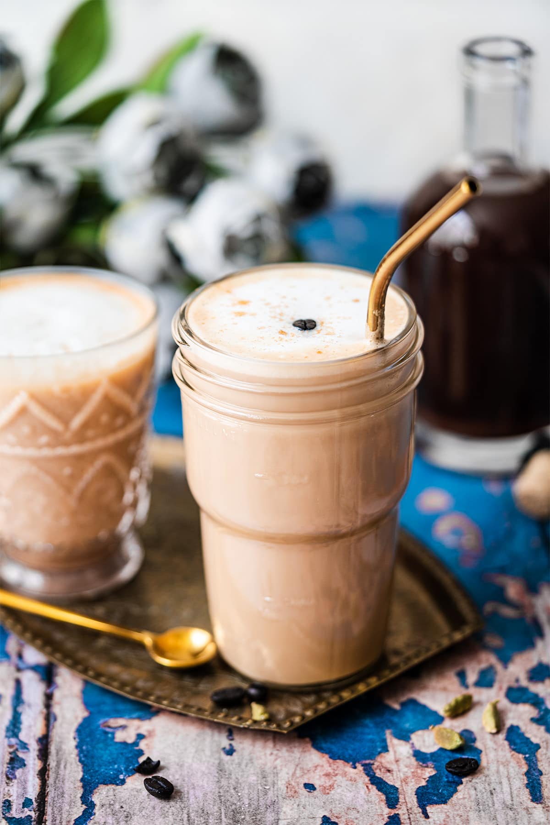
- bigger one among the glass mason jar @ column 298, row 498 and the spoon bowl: glass mason jar
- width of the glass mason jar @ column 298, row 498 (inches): 2.9
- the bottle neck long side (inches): 2.4
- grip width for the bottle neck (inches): 1.2
